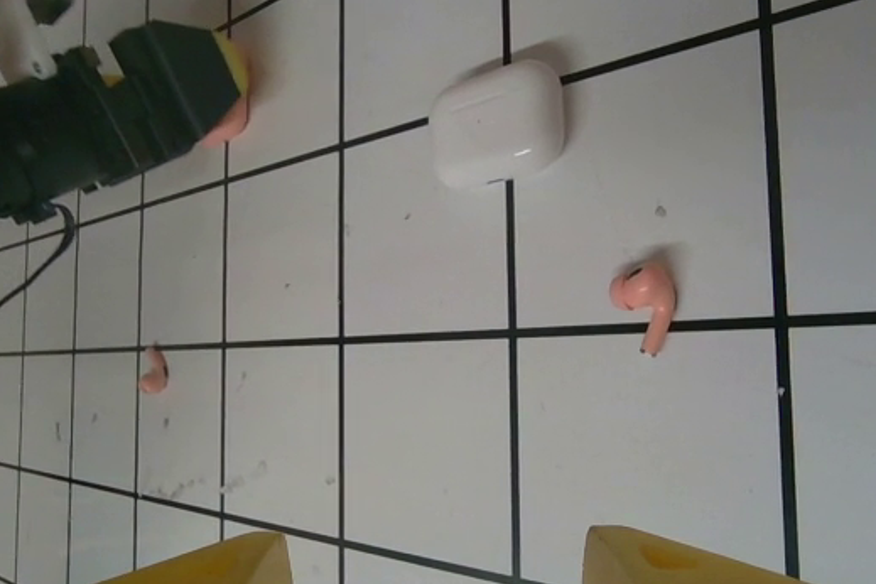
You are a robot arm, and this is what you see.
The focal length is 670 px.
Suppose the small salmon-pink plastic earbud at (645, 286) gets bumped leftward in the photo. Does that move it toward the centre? yes
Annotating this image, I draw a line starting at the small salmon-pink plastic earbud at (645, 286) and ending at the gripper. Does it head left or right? left
